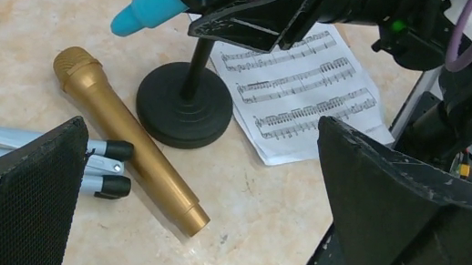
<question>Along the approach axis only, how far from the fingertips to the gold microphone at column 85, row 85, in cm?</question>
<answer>About 17.2 centimeters.</answer>
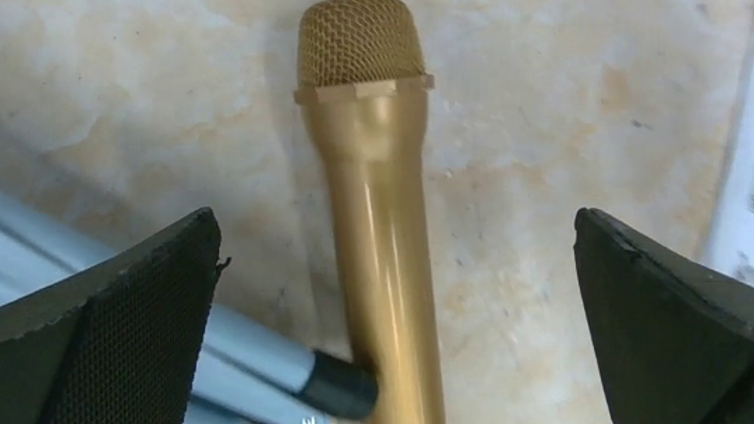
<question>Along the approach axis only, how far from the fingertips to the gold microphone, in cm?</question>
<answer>About 5.9 centimeters.</answer>
